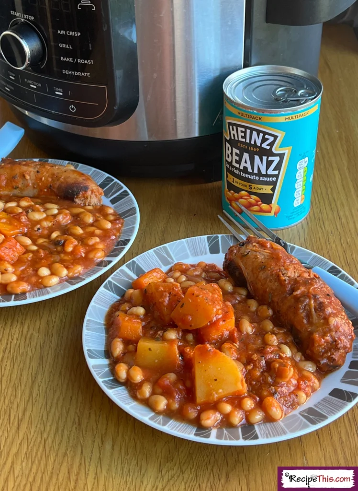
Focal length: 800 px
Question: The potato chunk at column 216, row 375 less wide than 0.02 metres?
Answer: No.

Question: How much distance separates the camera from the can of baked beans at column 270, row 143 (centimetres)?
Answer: 62.9 centimetres.

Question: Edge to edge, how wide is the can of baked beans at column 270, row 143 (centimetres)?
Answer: 7.4 centimetres.

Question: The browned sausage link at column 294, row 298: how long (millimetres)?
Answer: 106 millimetres.

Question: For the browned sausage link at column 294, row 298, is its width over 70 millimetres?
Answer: No.

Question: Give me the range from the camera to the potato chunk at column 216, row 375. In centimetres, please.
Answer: 52.2 centimetres.

